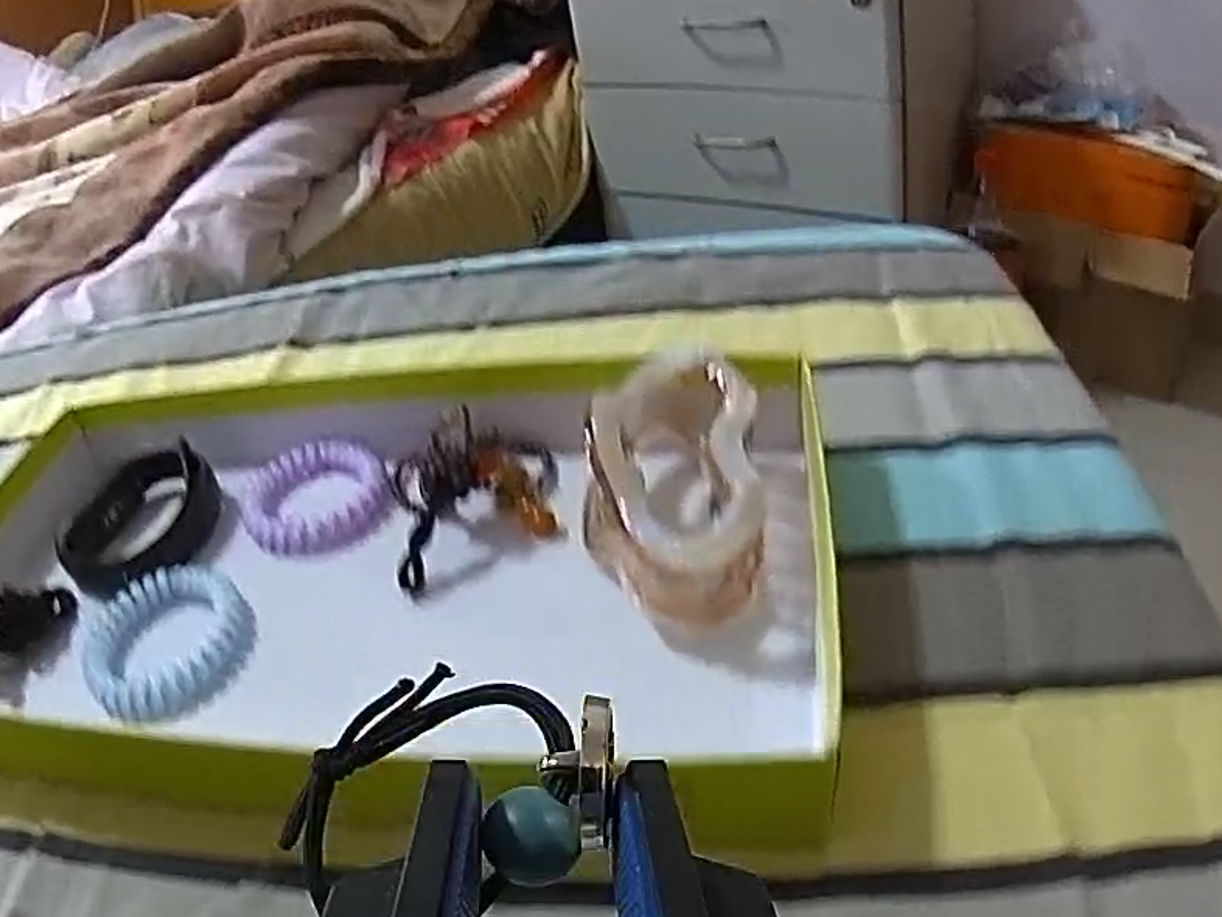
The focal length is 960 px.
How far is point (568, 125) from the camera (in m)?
1.064
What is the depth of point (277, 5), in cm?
110.4
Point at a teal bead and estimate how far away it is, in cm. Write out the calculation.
Pixel: (530, 838)
Opposite edges: (497, 799), (565, 876)
Apparent size = sqrt((565 - 497)^2 + (876 - 799)^2) = 103 px
True size: about 1.3 cm
Distance = focal length * true size / apparent size = 960 * 1.3 / 103 = 12.1 cm
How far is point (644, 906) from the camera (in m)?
0.090
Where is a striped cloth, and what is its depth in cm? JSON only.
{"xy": [1067, 810], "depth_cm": 18.4}
